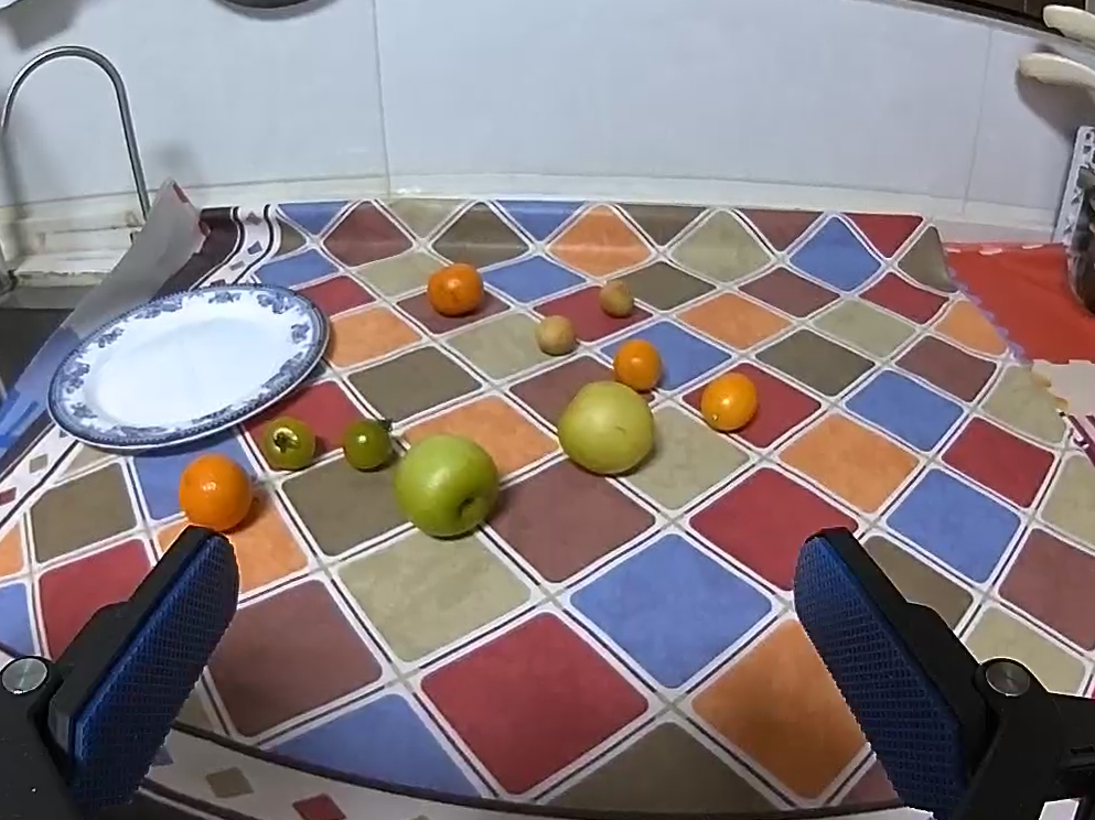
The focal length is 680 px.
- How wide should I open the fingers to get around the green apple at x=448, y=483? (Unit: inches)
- 2.0 in
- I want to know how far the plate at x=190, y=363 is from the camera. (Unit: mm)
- 463 mm
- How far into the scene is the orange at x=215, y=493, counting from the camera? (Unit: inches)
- 12.3 in
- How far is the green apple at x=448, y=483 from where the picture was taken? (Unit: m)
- 0.307 m
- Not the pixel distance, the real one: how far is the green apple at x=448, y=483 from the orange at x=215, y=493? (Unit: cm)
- 12.0 cm
